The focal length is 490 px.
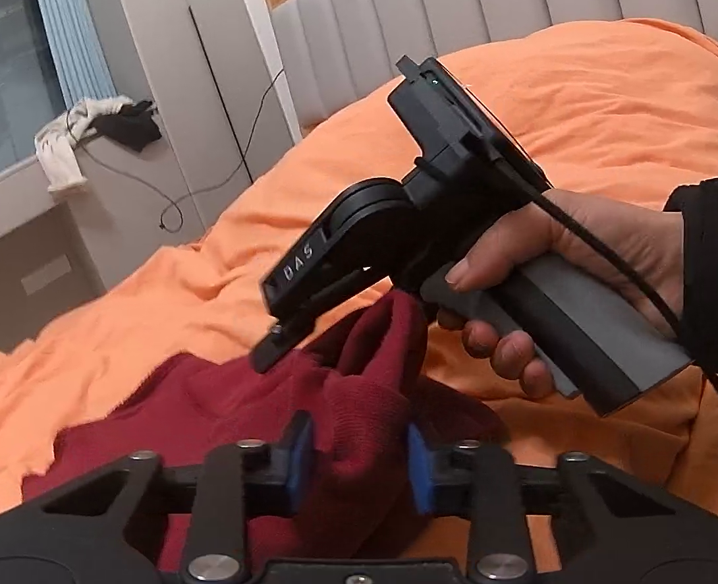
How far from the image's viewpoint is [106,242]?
5.442ft

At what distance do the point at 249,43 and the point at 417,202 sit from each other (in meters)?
2.06

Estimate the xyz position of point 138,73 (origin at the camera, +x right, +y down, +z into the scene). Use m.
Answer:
(-0.893, -0.890, 1.715)

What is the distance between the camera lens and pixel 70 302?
2.01 m

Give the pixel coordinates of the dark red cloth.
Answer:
[340,413]

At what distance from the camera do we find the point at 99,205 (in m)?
1.62

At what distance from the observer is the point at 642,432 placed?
0.20m

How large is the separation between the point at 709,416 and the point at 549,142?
34.5 centimetres

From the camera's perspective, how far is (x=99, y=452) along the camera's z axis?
0.840ft

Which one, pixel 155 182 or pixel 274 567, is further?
pixel 155 182

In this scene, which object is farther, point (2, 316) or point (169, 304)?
point (2, 316)

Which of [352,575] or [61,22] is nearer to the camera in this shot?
[352,575]

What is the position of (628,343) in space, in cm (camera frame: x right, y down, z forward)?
(10.7, 2.0, 17.4)

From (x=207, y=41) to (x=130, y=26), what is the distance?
345 mm

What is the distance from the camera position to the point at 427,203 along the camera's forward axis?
20.9 cm

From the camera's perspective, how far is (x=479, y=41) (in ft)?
3.22

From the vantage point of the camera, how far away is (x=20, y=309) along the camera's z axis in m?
1.86

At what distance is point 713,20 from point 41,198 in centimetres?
197.6
